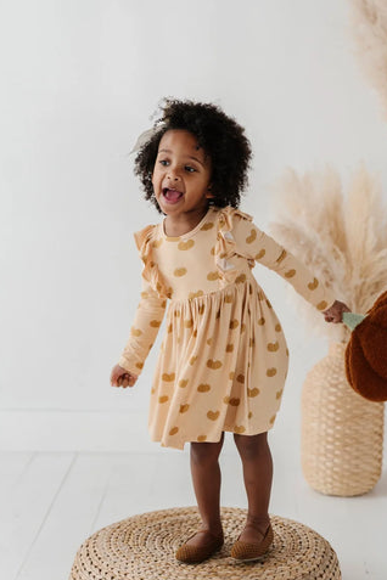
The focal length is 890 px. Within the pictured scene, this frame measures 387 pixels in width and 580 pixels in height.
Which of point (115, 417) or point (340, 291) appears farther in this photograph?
point (115, 417)

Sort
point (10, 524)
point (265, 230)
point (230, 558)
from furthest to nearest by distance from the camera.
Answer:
point (265, 230), point (10, 524), point (230, 558)

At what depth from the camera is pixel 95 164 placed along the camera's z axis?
8.21 ft

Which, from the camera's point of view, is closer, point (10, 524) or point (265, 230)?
point (10, 524)

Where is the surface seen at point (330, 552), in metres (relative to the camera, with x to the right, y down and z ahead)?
(0.25, 0.48, 1.64)

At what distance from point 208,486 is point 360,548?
1.46ft

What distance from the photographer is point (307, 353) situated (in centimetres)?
254

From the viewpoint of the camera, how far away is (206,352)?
158 centimetres

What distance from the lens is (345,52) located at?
243 cm

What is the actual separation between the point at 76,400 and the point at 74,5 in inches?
43.9

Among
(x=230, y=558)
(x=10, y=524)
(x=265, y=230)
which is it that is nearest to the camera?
(x=230, y=558)

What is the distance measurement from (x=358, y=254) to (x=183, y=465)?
2.51 ft

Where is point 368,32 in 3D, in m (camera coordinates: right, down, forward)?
(0.44, -0.65, 2.24)

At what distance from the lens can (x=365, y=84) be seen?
95.2 inches

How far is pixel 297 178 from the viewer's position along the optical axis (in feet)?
7.18

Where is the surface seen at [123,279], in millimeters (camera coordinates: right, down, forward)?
(-199, -31, 2545)

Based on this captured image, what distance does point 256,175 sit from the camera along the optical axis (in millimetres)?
2475

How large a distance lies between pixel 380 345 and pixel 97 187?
3.81ft

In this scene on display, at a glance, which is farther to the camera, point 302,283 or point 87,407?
point 87,407

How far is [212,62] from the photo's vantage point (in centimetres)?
245

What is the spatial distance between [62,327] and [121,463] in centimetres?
42

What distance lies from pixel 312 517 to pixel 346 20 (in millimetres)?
1294

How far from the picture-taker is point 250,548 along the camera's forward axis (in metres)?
1.59
